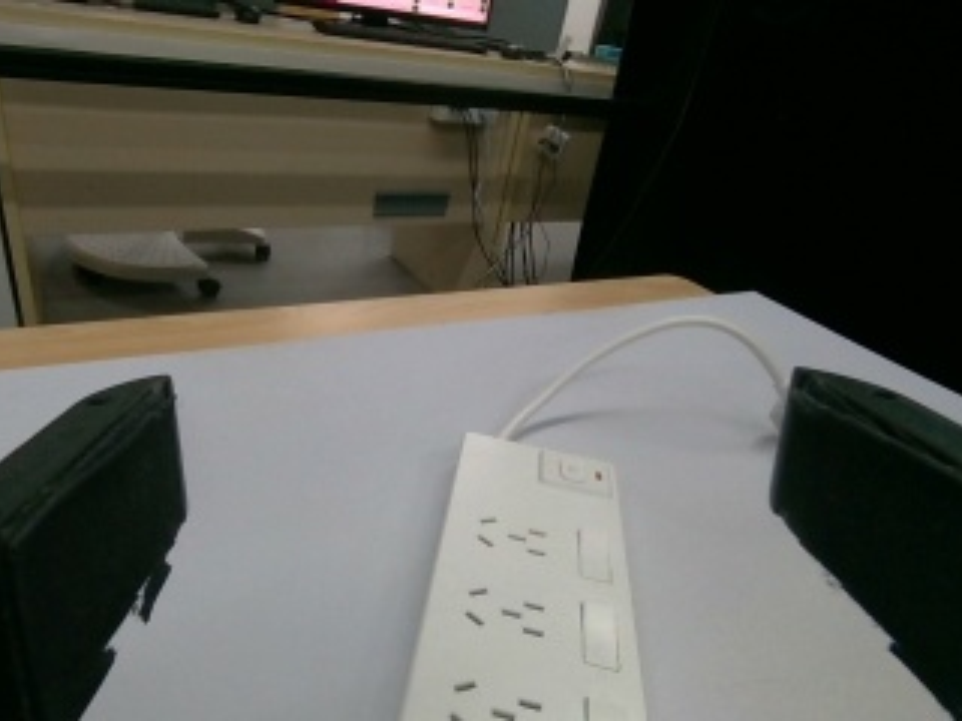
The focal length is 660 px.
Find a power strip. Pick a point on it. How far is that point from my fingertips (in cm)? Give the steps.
Where the fingertips would meet: pixel (464, 404), depth ≈ 11.4 cm
Power strip: pixel (527, 653), depth ≈ 24.7 cm
Ahead = object depth − fingertip depth = 24.7 − 11.4 = 13.3 cm
Right of the fingertips ≈ 3.5 cm
Down from the fingertips ≈ 10.4 cm
Distance = √(ahead² + right² + down²) = √(13.3² + 3.5² + 10.4²) = 17.2 cm
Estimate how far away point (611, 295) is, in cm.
67.9
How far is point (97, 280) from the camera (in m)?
1.876
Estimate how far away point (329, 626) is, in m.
0.274
